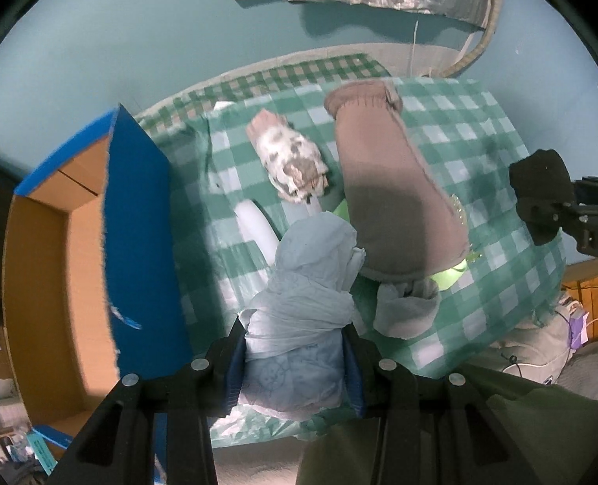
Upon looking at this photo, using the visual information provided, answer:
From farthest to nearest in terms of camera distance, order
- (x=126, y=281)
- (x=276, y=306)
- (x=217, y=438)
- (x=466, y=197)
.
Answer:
(x=466, y=197) → (x=217, y=438) → (x=126, y=281) → (x=276, y=306)

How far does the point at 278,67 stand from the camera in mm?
698

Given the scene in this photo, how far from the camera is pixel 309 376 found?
80 mm

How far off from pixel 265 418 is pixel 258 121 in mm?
303

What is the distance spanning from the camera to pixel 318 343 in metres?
0.087

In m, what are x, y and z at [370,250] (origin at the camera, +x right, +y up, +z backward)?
(0.057, -0.006, -0.189)

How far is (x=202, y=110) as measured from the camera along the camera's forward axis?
0.670 meters

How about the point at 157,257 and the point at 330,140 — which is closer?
the point at 157,257

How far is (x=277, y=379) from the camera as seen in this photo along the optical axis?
0.259 ft

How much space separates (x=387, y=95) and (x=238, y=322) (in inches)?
9.54

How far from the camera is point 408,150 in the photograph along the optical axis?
0.664ft

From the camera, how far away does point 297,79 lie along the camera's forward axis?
694mm

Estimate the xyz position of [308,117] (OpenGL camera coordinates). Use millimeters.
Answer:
(12, 152, -265)

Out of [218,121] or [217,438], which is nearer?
[217,438]

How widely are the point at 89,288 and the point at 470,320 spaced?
0.452m

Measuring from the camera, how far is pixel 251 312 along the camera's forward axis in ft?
0.308

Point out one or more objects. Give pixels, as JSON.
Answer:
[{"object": "open cardboard box", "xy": [57, 266]}]

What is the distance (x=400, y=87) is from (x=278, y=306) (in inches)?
14.23
